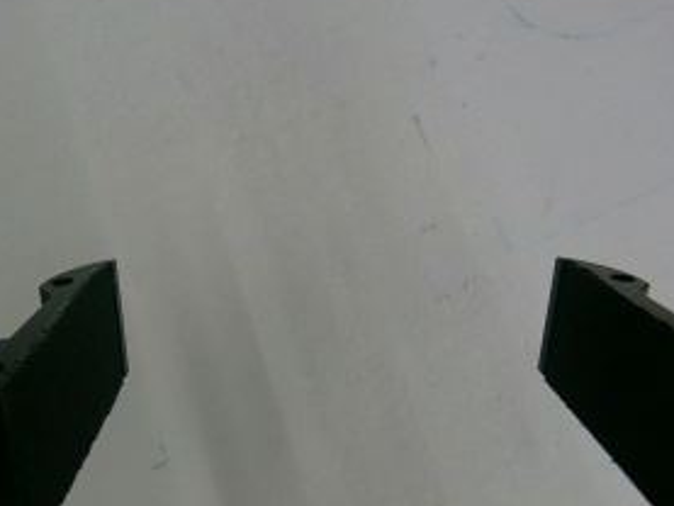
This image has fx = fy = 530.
(1) distance from camera to point column 35, row 276 in centimetres? Number only.
Solution: 17.6
(2) What depth does the camera see point column 100, row 37 at in centimetres? Number only.
Solution: 19.7
(3) How far do you reckon point column 100, row 37 is from point column 288, row 312 in centimetres? Number only.
Solution: 12.9
(4) Point column 154, row 3 is how far from the camera in centimetres? Number only.
Solution: 20.5
